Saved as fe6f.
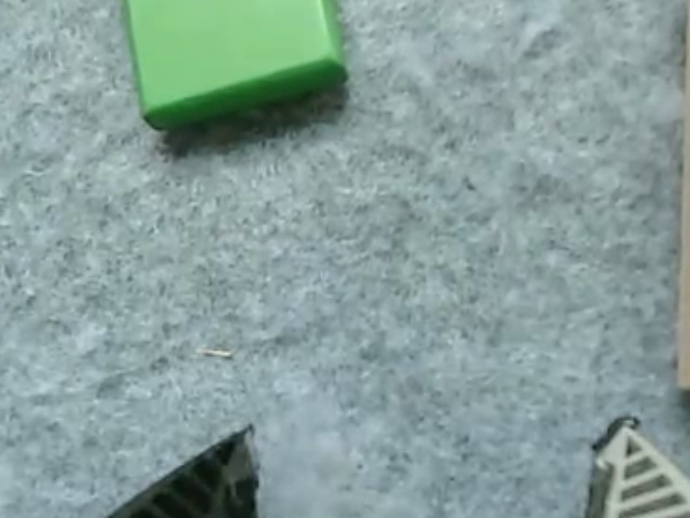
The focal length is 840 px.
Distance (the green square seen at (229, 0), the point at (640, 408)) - 9.3 cm
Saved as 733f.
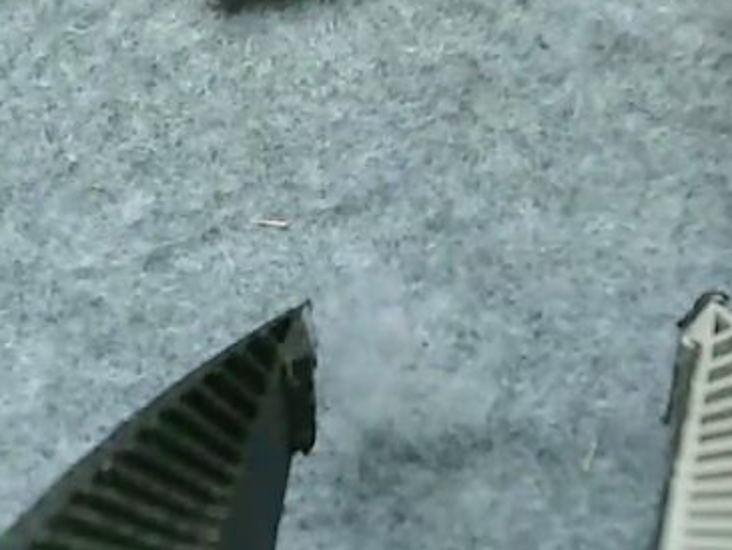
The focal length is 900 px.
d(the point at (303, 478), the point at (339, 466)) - 0.6 cm
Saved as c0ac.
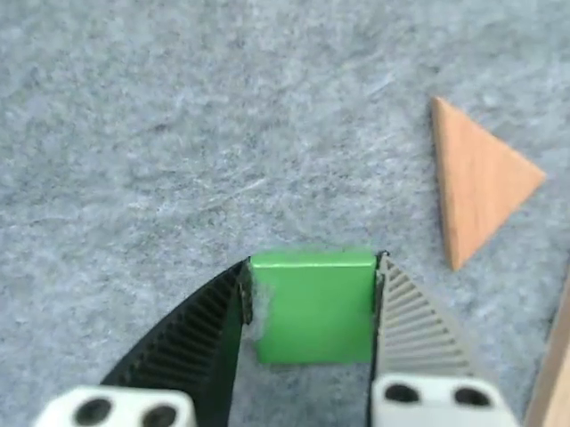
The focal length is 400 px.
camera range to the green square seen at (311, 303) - 12.1 cm
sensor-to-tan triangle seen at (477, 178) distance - 10.5 cm
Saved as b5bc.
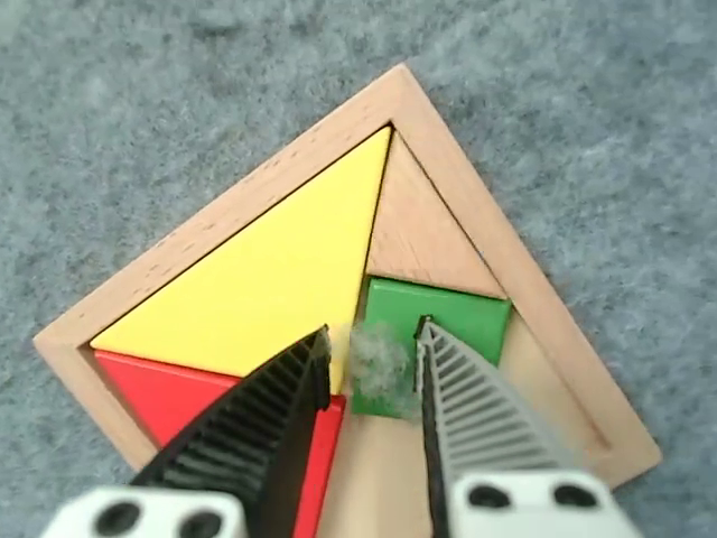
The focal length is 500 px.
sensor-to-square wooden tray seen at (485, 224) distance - 12.2 cm
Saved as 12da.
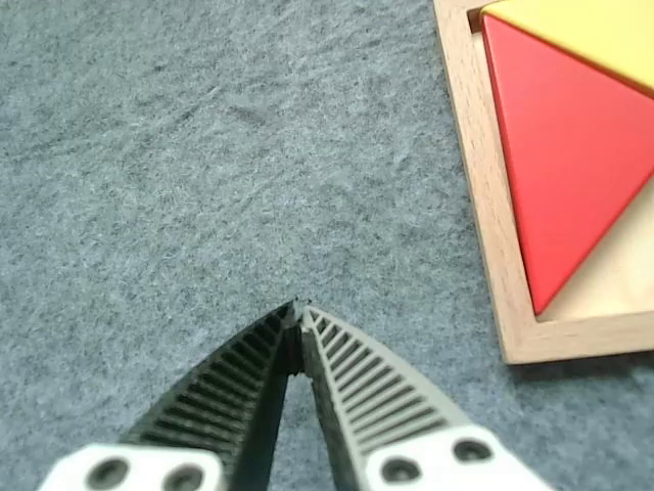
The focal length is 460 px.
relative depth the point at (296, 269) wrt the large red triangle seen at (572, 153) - 2.5 cm
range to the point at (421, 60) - 16.0 cm
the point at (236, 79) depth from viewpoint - 17.9 cm
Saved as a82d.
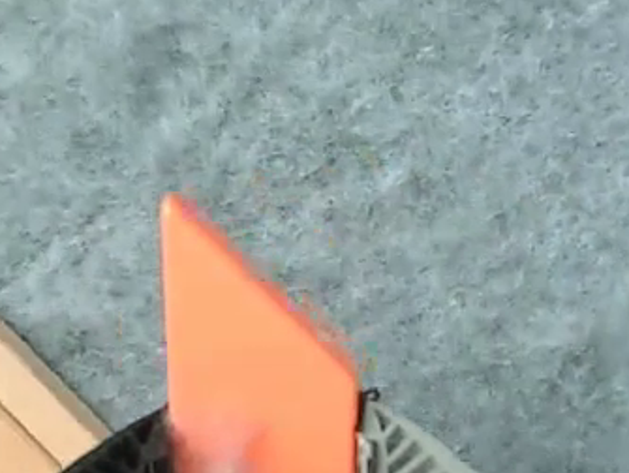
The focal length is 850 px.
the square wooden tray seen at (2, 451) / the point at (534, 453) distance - 11.2 cm
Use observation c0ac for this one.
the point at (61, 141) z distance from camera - 10.6 cm
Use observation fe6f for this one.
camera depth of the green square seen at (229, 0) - 14.4 cm
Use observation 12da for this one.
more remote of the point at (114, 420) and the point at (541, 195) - the point at (114, 420)
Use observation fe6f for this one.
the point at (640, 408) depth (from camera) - 13.1 cm
